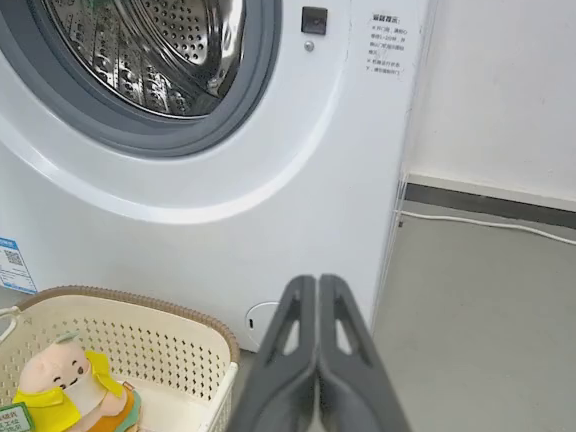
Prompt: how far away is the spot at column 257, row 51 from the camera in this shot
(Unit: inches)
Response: 18.9 in

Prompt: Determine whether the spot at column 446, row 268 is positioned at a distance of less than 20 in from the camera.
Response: Nope

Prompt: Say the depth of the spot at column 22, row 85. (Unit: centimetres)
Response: 59.4 cm

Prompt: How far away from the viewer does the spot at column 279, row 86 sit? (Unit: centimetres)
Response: 49.2 cm

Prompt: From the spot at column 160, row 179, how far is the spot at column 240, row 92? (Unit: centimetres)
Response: 16.1 cm

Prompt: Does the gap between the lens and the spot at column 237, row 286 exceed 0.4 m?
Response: Yep

